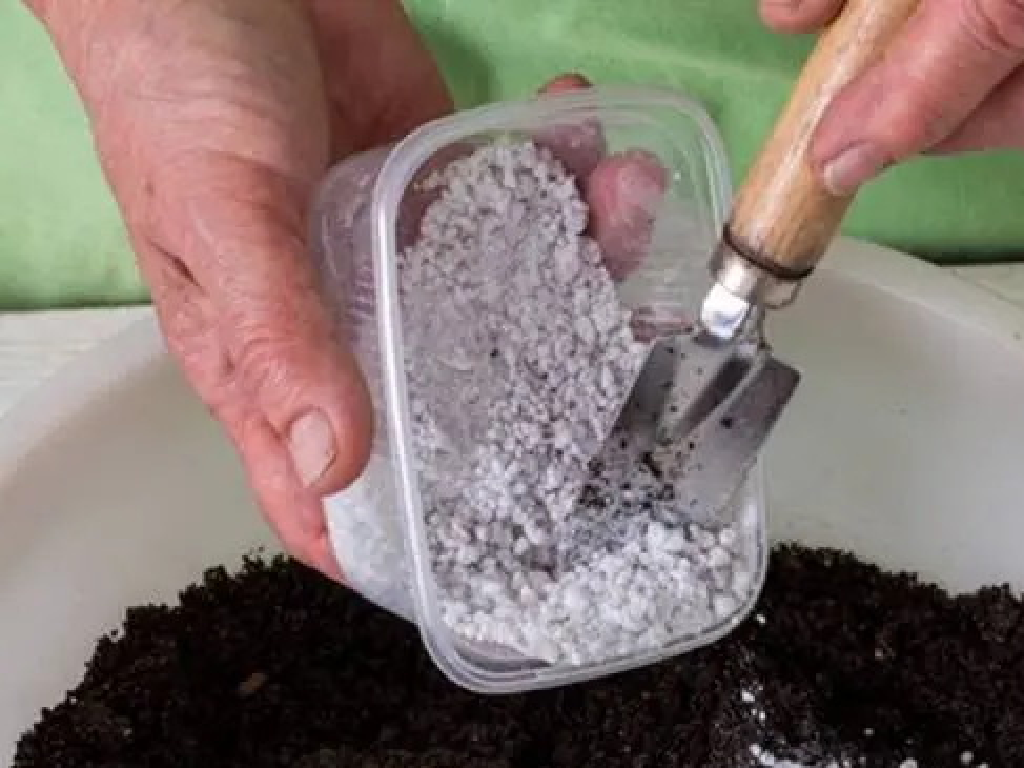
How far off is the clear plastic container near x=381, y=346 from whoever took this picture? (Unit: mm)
602 mm.
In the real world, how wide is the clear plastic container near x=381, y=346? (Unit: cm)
9.3 cm.
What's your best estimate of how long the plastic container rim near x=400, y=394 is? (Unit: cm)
11.9 cm.
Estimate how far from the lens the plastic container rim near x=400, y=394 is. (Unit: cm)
59.4 cm.
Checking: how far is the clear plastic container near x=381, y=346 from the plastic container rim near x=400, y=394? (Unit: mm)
13 mm.
